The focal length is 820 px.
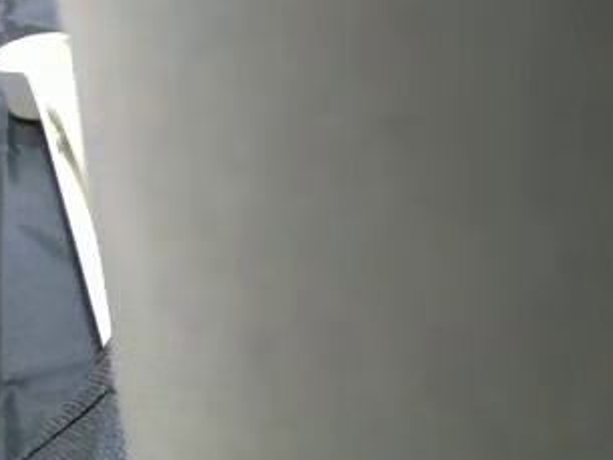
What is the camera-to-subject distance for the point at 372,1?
49 millimetres

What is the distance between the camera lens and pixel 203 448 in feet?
0.201

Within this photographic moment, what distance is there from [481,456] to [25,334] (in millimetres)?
318

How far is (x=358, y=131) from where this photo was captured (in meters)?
0.051

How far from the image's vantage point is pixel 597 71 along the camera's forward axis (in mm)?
48

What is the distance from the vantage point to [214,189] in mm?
55

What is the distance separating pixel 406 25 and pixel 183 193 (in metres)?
0.019

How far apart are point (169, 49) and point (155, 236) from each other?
0.014m

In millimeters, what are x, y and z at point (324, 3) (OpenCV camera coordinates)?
(1, -14, 49)

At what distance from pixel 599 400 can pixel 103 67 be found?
41 millimetres

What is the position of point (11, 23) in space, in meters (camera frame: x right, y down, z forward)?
(-0.240, -0.168, 0.643)

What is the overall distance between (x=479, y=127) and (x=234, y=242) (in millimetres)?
18

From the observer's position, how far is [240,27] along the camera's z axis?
0.166 ft

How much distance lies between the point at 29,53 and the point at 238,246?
496 mm

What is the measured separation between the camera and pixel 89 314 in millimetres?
352

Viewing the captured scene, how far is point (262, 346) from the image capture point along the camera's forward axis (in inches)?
2.22

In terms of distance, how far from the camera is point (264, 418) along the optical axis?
58 millimetres

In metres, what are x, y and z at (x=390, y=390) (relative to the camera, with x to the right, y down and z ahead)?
(0.006, 0.011, 0.056)
